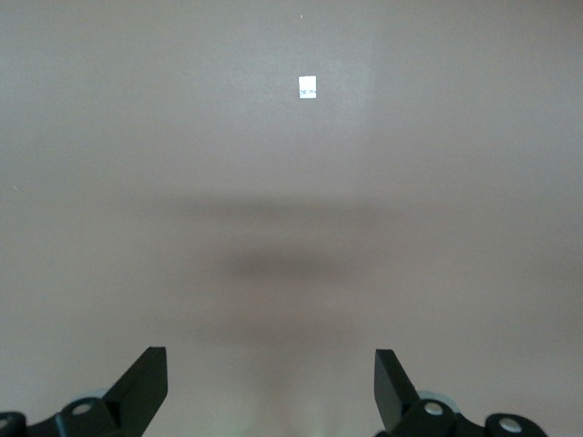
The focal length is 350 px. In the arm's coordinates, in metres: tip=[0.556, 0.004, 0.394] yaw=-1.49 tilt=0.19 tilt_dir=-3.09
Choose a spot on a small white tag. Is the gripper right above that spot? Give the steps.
Small white tag: at (306, 81)
Where the gripper would land: (288, 192)
Offset right in the image ≈ 0.029 m
Offset up in the image ≈ 0.163 m
Image right, in the arm's axes = (cos(yaw), sin(yaw)) = (cos(-1.49), sin(-1.49)) = (0.081, -0.997)
Image up, in the arm's axes = (-sin(yaw), cos(yaw)) = (0.997, 0.081)
Move = offset right * image right + offset up * image up = 0.029 * (0.081, -0.997) + 0.163 * (0.997, 0.081) = (0.165, -0.016) m
Goal = tip + move = (0.556, 0.004) + (0.165, -0.016) = (0.721, -0.012) m
Distance to move = sqrt(0.165^2 + (-0.016)^2) = 0.166 m
Lined up (within 0.02 m)? 0.166 >= 0.02, so no
